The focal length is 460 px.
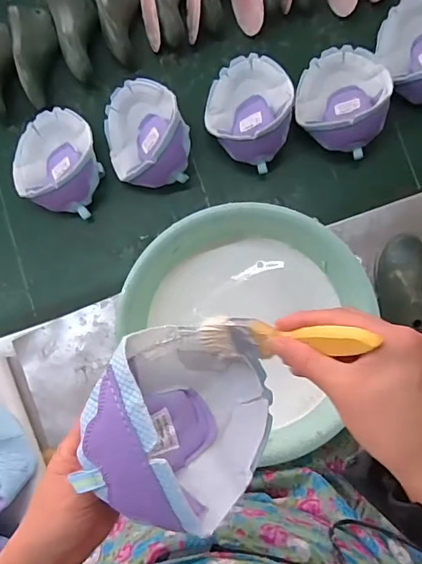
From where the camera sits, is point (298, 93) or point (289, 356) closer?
point (289, 356)

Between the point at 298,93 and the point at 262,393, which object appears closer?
the point at 262,393

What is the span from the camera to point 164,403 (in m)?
0.341

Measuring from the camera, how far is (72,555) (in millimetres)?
321

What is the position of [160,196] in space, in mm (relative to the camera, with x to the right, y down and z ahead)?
(-77, -127, 714)

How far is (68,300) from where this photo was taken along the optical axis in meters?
0.709

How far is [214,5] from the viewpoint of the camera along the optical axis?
0.715 m

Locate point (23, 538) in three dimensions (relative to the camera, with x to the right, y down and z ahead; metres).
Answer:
(-0.134, 0.184, 0.314)

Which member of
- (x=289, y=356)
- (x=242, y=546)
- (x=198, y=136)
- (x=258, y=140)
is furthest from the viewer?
(x=198, y=136)

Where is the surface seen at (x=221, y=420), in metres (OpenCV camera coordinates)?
(0.009, 0.115, 0.371)

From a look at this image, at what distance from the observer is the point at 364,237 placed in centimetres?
69.2

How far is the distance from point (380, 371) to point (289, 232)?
1.063 ft

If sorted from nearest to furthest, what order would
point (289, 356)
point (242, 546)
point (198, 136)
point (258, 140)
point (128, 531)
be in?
1. point (289, 356)
2. point (242, 546)
3. point (128, 531)
4. point (258, 140)
5. point (198, 136)

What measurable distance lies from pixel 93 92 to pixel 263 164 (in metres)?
0.302

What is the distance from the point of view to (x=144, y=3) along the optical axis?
0.737 m

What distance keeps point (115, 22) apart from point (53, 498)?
66.2cm

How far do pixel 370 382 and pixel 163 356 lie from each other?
15.2 cm

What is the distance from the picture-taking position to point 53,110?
2.407 feet

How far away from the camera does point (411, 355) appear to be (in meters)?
0.272

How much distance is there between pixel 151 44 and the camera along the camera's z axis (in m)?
0.745

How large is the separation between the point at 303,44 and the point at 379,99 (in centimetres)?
16.6

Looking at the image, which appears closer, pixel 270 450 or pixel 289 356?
pixel 289 356

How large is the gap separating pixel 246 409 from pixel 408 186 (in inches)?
19.13
